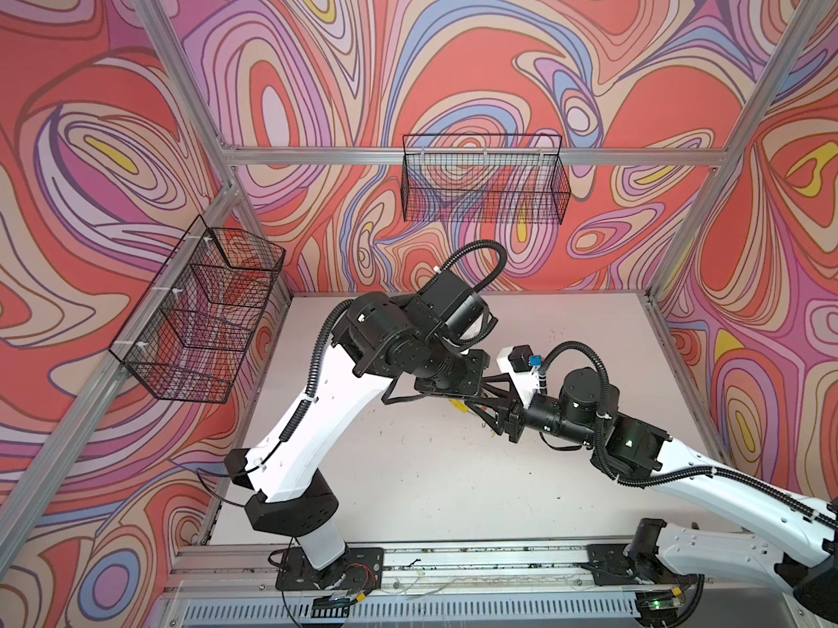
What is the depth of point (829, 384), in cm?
68.4
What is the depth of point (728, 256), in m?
0.903
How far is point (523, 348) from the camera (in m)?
0.554
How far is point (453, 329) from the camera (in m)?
0.446
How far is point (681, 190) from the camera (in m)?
1.016
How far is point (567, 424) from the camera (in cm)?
56.2
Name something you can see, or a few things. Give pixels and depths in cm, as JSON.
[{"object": "aluminium frame extrusion", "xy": [218, 134], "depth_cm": 87.7}]
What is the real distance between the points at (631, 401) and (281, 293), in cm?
108.6
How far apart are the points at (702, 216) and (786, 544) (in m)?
0.882
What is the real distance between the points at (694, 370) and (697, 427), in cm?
19.1
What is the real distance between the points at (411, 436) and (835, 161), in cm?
99.0
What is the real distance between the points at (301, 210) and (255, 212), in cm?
12.1
